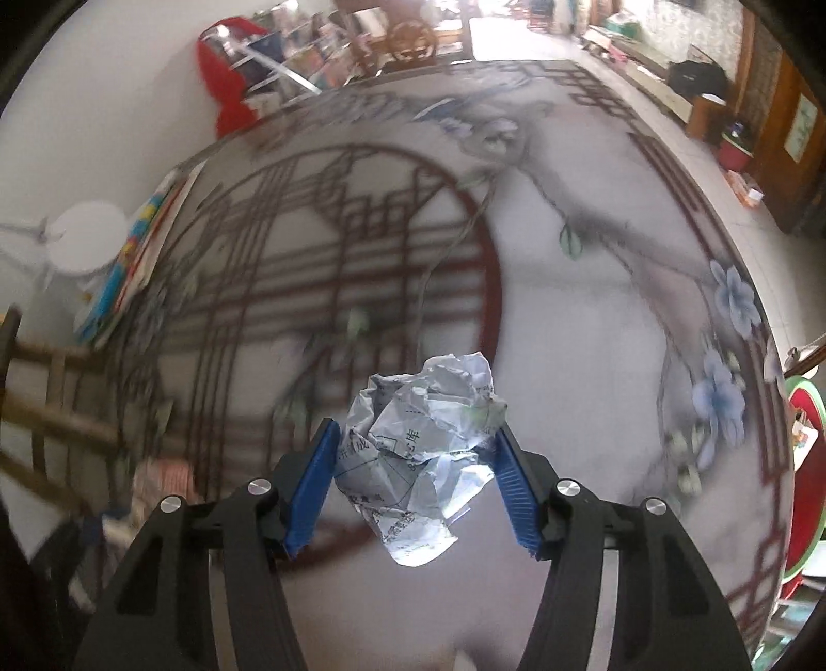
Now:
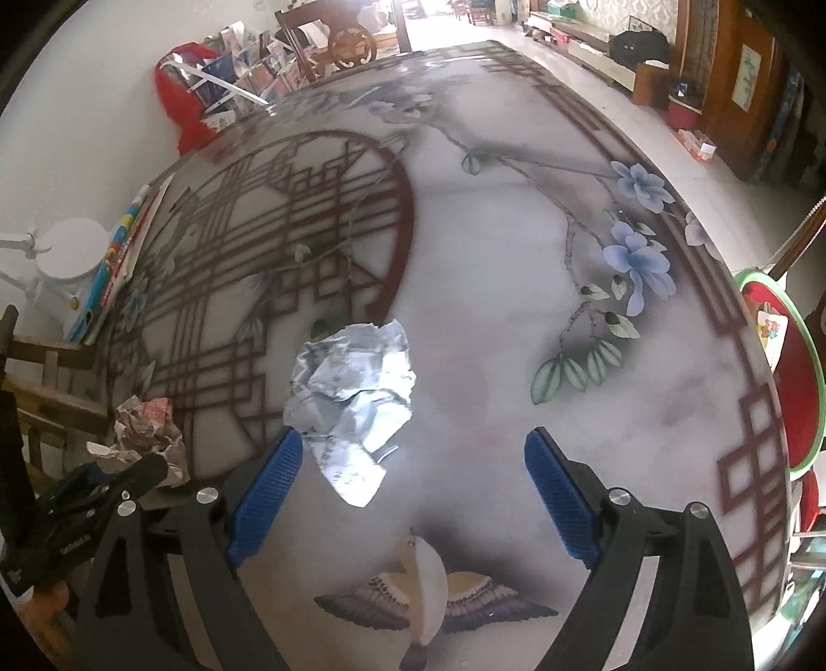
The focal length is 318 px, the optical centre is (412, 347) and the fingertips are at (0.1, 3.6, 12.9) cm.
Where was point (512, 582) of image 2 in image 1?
out of view
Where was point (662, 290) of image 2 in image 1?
[732, 436]
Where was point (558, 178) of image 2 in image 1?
[661, 280]
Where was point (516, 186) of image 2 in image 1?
[619, 286]
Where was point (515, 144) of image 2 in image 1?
[617, 220]
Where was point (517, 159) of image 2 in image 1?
[620, 244]
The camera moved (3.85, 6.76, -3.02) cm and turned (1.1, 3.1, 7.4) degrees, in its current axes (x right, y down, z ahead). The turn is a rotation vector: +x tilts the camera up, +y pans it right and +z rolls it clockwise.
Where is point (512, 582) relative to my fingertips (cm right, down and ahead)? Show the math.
In image 1: out of view, so can't triangulate
Estimated depth ≈ 12.0 cm
Right of the camera ≈ 5.0 cm
Down from the camera ≈ 11.7 cm
From the fingertips = (right, down, depth) - fingertips = (5.0, 11.7, 12.0) - (0.1, 3.6, 12.9) = (4.9, 8.1, -0.9) cm
Between the fingers? no
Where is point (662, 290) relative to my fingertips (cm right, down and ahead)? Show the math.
In image 1: (732, 436)
Lens distortion: too large to triangulate
Estimated depth ≈ 15.1 cm
Right of the camera ≈ 15.6 cm
Down from the camera ≈ -3.5 cm
From the fingertips = (right, down, depth) - fingertips = (15.6, -3.5, 15.1) - (0.1, 3.6, 12.9) = (15.5, -7.1, 2.2) cm
Between the fingers? no
